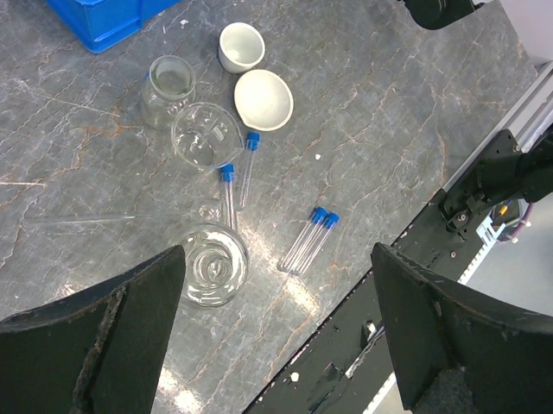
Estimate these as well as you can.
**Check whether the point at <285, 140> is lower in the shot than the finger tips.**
no

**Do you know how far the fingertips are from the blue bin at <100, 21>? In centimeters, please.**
26.3

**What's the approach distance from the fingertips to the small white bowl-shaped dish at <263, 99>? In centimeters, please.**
24.0

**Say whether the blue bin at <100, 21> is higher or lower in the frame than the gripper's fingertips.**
higher

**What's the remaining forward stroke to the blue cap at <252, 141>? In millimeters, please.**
206

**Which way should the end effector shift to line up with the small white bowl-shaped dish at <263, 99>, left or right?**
left

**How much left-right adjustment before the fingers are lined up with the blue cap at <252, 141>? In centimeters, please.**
left by 2.9

